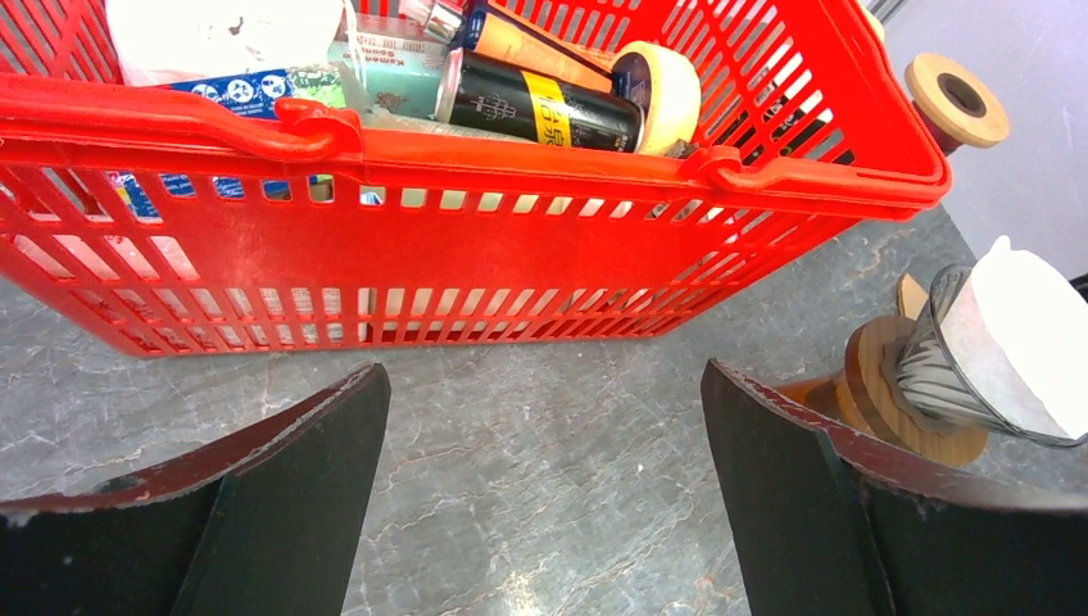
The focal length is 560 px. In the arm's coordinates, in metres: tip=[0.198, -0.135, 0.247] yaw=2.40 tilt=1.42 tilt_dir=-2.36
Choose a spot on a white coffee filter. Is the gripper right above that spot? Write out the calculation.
White coffee filter: pixel (1014, 326)
Where the gripper would land: (425, 525)
Error right in the image: about 0.249 m
Error up in the image: about 0.070 m
Image right, in the arm's axes = (cos(yaw), sin(yaw)) = (cos(2.40), sin(2.40)) = (-0.737, 0.675)
Image up, in the arm's axes = (-sin(yaw), cos(yaw)) = (-0.675, -0.737)
Move = error right * image right + error up * image up = 0.249 * (-0.737, 0.675) + 0.070 * (-0.675, -0.737) = (-0.231, 0.116) m
New position = tip + move = (0.198, -0.135) + (-0.231, 0.116) = (-0.033, -0.019) m
Distance to move = sqrt((-0.231)^2 + 0.116^2) = 0.258 m
Lined up (within 0.02 m)? 0.258 >= 0.02, so no
